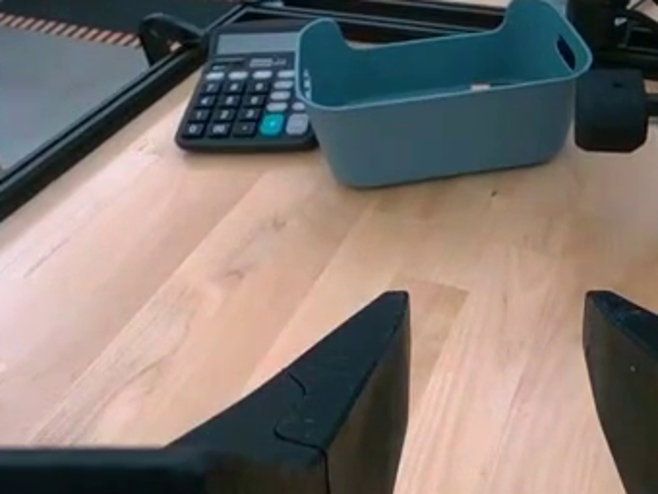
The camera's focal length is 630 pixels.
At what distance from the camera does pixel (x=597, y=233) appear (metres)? 0.394 m from the camera.
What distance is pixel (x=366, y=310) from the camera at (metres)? 0.100 m.
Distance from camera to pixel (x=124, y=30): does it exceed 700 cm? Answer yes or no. no
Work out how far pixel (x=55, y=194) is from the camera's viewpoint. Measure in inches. The camera is 20.8 in from pixel (x=55, y=194).
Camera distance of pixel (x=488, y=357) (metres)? Estimated at 0.343 m.
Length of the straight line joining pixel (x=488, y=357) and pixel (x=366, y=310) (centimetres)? approx 26.3 cm
